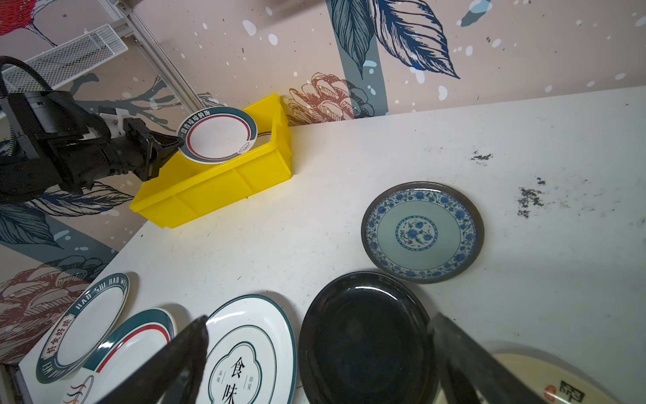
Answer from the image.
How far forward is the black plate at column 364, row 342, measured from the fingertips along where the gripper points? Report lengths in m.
Looks like 0.099 metres.
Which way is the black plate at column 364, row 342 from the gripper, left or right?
Confirmed: right.
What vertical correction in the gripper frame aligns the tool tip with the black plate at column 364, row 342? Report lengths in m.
It's 0.161 metres down.
